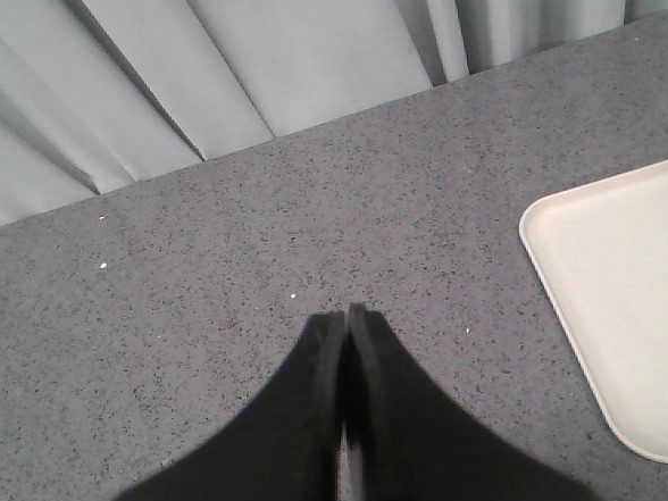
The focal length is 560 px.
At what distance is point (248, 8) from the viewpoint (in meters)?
0.54

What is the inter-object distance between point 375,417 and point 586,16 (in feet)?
2.07

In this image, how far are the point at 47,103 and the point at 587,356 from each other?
0.56 m

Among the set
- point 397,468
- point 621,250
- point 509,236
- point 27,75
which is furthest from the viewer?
point 27,75

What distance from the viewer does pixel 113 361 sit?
525 millimetres

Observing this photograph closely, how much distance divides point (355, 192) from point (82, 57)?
0.29m

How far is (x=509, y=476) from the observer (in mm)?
64

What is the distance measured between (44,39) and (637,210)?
53.8 centimetres

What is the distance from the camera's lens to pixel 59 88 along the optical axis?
549 millimetres

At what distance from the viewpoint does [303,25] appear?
54.9cm

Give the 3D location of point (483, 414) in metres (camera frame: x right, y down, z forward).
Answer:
(0.105, 0.114, 0.396)

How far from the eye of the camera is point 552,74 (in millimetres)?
573

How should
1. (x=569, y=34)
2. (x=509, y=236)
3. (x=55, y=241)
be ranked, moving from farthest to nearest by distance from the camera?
(x=55, y=241)
(x=569, y=34)
(x=509, y=236)

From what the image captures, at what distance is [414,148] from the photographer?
570mm

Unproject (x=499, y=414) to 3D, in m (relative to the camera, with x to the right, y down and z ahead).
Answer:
(0.115, 0.113, 0.393)

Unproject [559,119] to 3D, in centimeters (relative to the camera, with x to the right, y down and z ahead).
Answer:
(21.9, -12.7, 53.3)

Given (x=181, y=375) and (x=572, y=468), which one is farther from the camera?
(x=181, y=375)

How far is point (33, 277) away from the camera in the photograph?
631mm

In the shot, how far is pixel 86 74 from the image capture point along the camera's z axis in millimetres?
543

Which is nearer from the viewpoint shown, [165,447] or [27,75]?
[165,447]

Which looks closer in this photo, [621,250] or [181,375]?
[621,250]

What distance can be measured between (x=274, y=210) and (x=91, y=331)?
0.697 ft

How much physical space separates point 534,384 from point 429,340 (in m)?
0.08
